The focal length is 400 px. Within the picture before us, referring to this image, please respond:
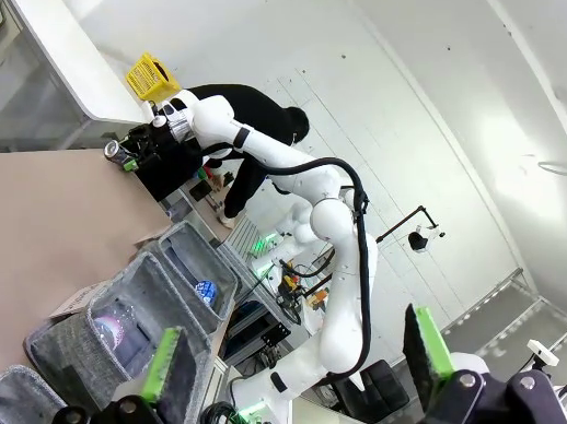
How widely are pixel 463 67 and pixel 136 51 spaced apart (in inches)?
95.22

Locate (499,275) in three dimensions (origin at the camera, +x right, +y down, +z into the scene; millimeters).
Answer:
(2550, 738, 4159)

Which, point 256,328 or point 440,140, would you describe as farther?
point 440,140

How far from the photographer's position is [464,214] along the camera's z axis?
153.58 inches

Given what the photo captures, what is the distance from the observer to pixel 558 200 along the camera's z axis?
2.65m

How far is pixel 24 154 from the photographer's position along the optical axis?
26.02 inches

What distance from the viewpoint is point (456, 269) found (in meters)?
4.04

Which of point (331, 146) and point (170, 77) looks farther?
point (331, 146)

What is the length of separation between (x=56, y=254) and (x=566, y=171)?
3012 millimetres

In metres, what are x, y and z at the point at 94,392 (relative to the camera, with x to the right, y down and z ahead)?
(-0.223, 0.213, 0.398)

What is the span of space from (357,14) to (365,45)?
0.31 meters

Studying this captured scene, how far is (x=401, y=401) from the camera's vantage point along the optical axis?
9.332 ft

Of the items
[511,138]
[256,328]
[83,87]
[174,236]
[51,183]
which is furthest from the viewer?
[511,138]

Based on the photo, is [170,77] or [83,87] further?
[170,77]

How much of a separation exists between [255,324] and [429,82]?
2.65 m

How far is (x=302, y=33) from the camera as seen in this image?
3.35 m

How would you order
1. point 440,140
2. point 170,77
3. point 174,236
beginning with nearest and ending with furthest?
point 174,236 < point 170,77 < point 440,140

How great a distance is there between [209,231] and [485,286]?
3.56 m

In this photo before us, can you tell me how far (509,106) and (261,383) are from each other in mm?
2653

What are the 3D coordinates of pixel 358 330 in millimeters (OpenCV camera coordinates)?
(182, 286, 917)

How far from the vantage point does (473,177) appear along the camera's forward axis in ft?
12.48

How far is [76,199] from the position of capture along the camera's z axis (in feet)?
2.46

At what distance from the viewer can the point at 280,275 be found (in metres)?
2.21
